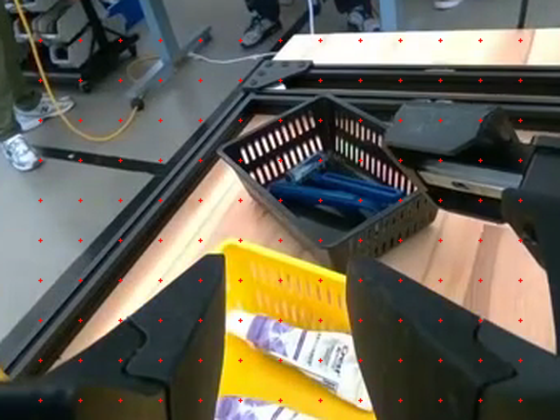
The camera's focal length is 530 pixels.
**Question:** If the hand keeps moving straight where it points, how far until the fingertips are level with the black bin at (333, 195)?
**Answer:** 284 mm

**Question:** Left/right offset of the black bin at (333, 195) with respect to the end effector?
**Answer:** right: 60 mm

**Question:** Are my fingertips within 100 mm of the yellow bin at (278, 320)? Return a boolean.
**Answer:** false

